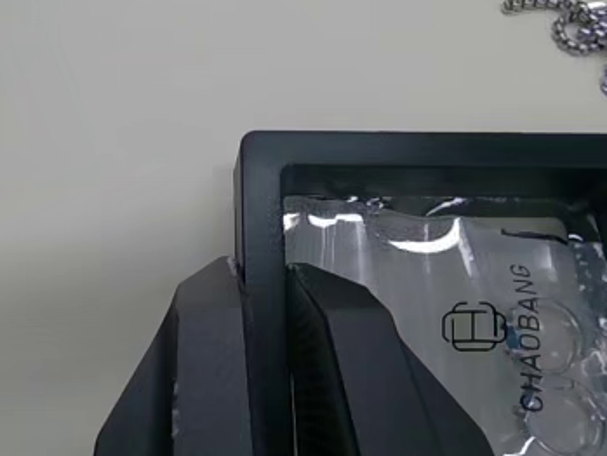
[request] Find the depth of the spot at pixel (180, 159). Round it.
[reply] Roughly 12 cm
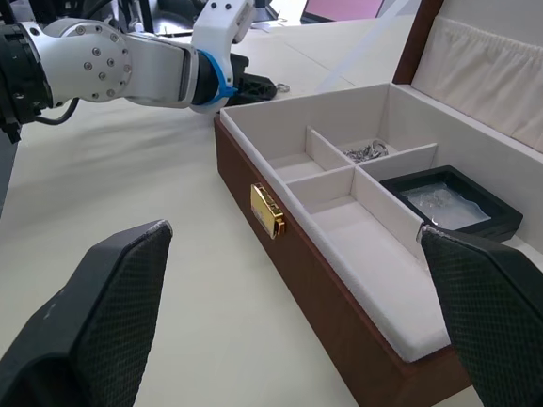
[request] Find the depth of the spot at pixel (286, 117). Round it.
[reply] Roughly 30 cm
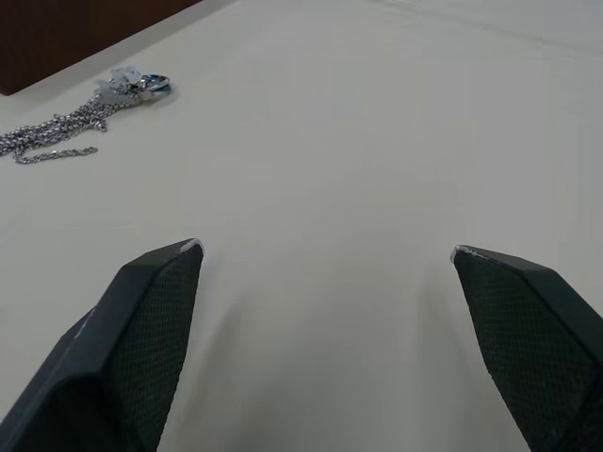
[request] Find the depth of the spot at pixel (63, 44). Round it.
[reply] Roughly 20 cm
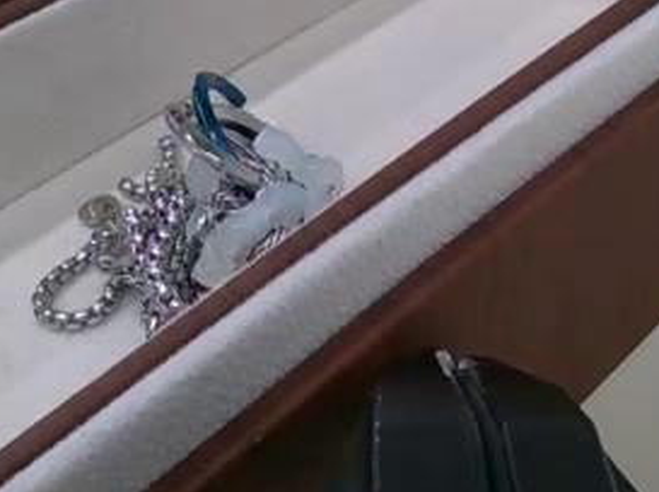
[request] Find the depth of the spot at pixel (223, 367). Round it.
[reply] Roughly 8 cm
